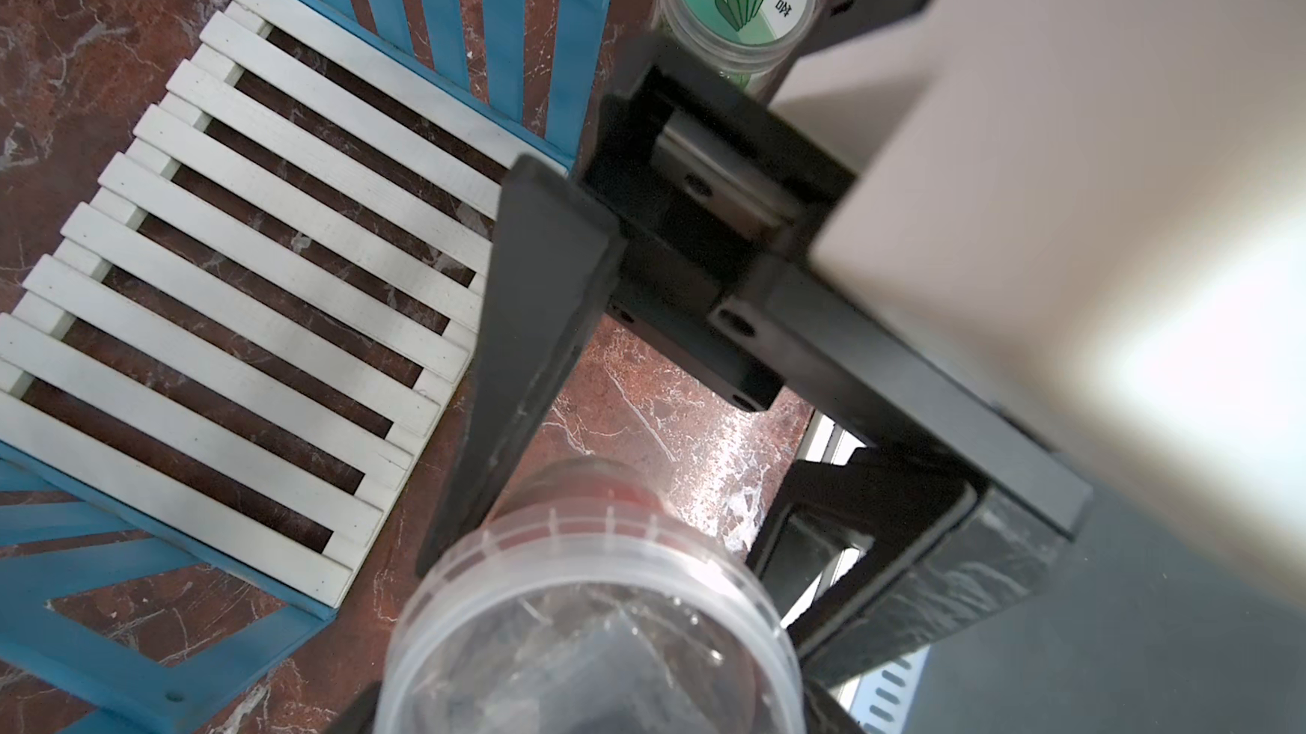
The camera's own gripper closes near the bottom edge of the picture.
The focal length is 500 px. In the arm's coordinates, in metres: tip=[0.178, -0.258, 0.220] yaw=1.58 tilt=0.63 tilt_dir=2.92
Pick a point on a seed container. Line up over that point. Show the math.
Seed container: at (591, 720)
Where the gripper would land: (591, 705)
Gap right in the picture ≈ -0.002 m
Gap up in the picture ≈ 0.002 m
Picture right, in the arm's axes = (cos(yaw), sin(yaw)) = (cos(1.58), sin(1.58)) = (-0.009, 1.000)
Picture up, in the arm's axes = (-sin(yaw), cos(yaw)) = (-1.000, -0.009)
Move = gap right * picture right + gap up * picture up = -0.002 * (-0.009, 1.000) + 0.002 * (-1.000, -0.009) = (-0.002, -0.002) m
New position = tip + move = (0.178, -0.258) + (-0.002, -0.002) = (0.176, -0.260) m
Length of the move = sqrt((-0.002)^2 + (-0.002)^2) = 0.003 m
Lined up already (within 0.02 m)? 0.003 < 0.02, so yes
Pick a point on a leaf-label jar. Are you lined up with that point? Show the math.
Leaf-label jar: at (733, 13)
Where the gripper would land: (591, 705)
Gap right in the picture ≈ 0.094 m
Gap up in the picture ≈ 0.271 m
Picture right, in the arm's axes = (cos(yaw), sin(yaw)) = (cos(1.58), sin(1.58)) = (-0.009, 1.000)
Picture up, in the arm's axes = (-sin(yaw), cos(yaw)) = (-1.000, -0.009)
Move = gap right * picture right + gap up * picture up = 0.094 * (-0.009, 1.000) + 0.271 * (-1.000, -0.009) = (-0.272, 0.092) m
New position = tip + move = (0.178, -0.258) + (-0.272, 0.092) = (-0.094, -0.166) m
Length of the move = sqrt((-0.272)^2 + 0.092^2) = 0.287 m
Lined up (within 0.02 m)? 0.287 >= 0.02, so no
